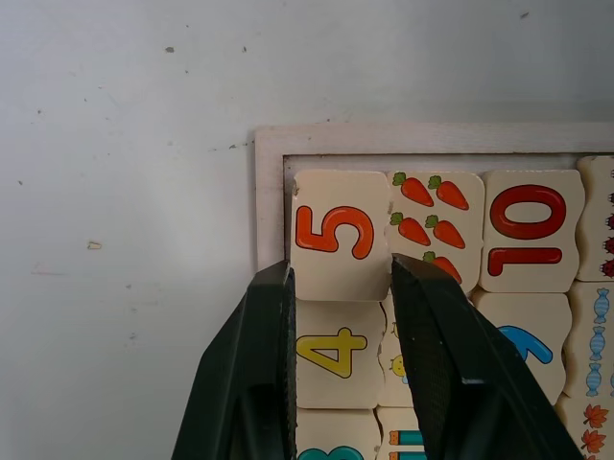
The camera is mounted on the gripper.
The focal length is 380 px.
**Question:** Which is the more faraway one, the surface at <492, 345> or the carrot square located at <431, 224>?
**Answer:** carrot square located at <431, 224>

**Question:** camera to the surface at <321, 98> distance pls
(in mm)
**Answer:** 107

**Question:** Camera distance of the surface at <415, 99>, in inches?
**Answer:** 4.2

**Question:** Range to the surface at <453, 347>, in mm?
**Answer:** 63

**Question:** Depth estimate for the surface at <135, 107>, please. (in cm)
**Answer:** 10.8

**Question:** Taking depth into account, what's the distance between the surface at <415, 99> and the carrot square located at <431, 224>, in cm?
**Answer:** 3.6

